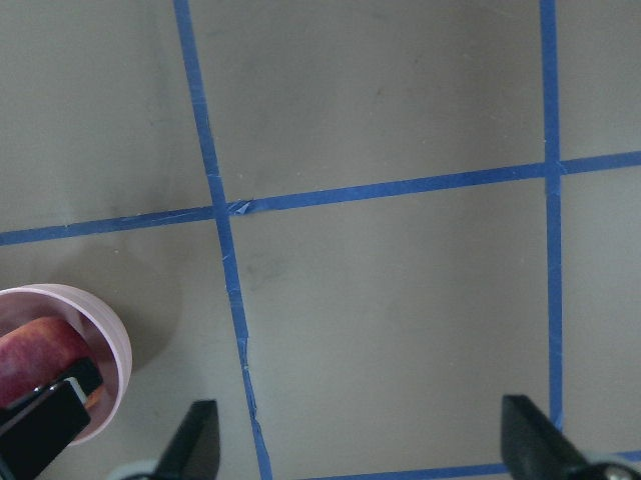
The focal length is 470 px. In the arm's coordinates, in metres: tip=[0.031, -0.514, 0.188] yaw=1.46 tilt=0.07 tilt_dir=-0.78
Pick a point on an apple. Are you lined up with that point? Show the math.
Apple: pixel (41, 349)
Spot straight below the gripper: (352, 279)
Gap right in the picture ≈ -0.199 m
Gap up in the picture ≈ -0.028 m
Picture right, in the arm's axes = (cos(yaw), sin(yaw)) = (cos(1.46), sin(1.46)) = (0.111, 0.994)
Picture up, in the arm's axes = (-sin(yaw), cos(yaw)) = (-0.994, 0.111)
Move = gap right × picture right + gap up × picture up = -0.199 × (0.111, 0.994) + (-0.028) × (-0.994, 0.111) = (0.006, -0.201) m
New position = tip + move = (0.031, -0.514) + (0.006, -0.201) = (0.037, -0.715) m
Distance to move = √(0.006² + (-0.201)²) = 0.201 m
Lined up (within 0.02 m)? 0.201 ≥ 0.02, so no
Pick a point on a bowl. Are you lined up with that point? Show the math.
Bowl: pixel (87, 314)
Spot straight below the gripper: (352, 279)
Gap right in the picture ≈ -0.169 m
Gap up in the picture ≈ -0.007 m
Picture right, in the arm's axes = (cos(yaw), sin(yaw)) = (cos(1.46), sin(1.46)) = (0.111, 0.994)
Picture up, in the arm's axes = (-sin(yaw), cos(yaw)) = (-0.994, 0.111)
Move = gap right × picture right + gap up × picture up = -0.169 × (0.111, 0.994) + (-0.007) × (-0.994, 0.111) = (-0.012, -0.169) m
New position = tip + move = (0.031, -0.514) + (-0.012, -0.169) = (0.019, -0.683) m
Distance to move = √((-0.012)² + (-0.169)²) = 0.169 m
Lined up (within 0.02 m)? 0.169 ≥ 0.02, so no
